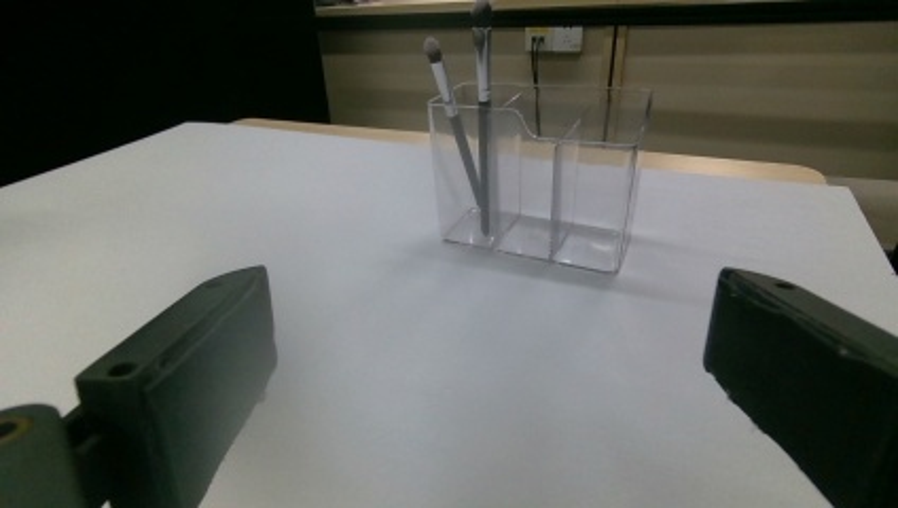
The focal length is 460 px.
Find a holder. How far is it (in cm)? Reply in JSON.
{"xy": [543, 206], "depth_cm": 28.7}
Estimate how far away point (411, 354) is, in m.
0.243
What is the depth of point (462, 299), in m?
0.280
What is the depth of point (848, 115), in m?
1.231
